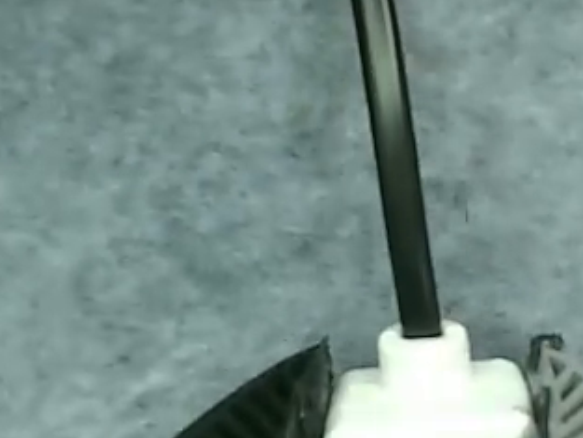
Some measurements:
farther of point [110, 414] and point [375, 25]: point [110, 414]
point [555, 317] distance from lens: 12.5 centimeters
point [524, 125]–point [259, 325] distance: 5.0 centimeters
